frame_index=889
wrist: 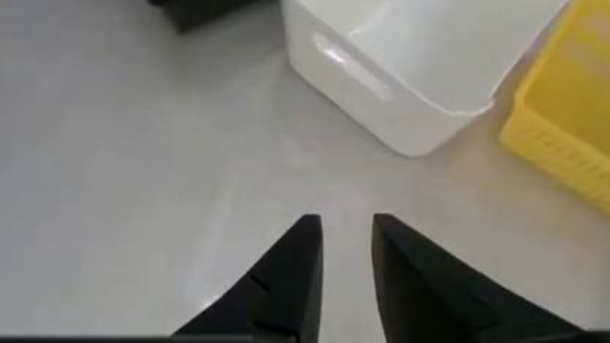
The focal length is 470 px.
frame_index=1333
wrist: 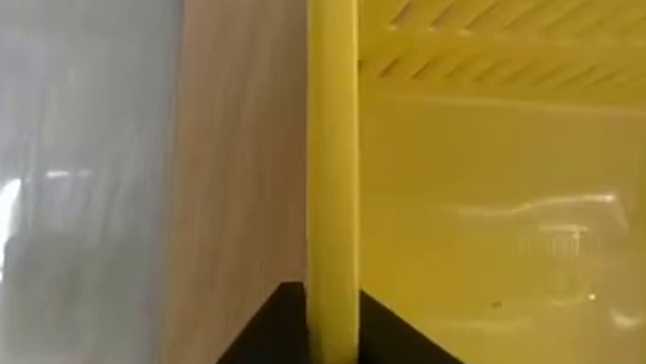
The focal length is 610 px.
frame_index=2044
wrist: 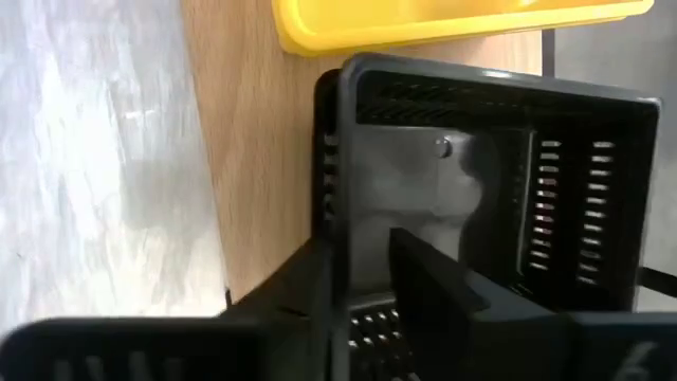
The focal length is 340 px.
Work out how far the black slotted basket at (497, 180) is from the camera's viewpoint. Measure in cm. Roughly 19.8 cm from the viewpoint.
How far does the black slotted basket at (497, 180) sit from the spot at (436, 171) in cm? Looks like 4.2 cm.
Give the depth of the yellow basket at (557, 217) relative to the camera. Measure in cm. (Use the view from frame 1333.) Approximately 18.9 cm.
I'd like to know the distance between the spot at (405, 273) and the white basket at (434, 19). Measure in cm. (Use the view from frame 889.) I'd say 30.3 cm.
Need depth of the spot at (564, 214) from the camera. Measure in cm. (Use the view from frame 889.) Roughly 30.1 cm.
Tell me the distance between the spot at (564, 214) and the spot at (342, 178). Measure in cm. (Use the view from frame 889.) They're about 14.5 cm apart.
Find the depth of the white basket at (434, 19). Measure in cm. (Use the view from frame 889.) It's roughly 34.5 cm from the lens.
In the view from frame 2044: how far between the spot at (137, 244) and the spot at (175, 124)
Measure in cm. That's roughly 6.8 cm.
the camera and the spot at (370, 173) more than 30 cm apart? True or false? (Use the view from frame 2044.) False.
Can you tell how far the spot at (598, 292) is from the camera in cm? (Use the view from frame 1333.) 19.2 cm or so.
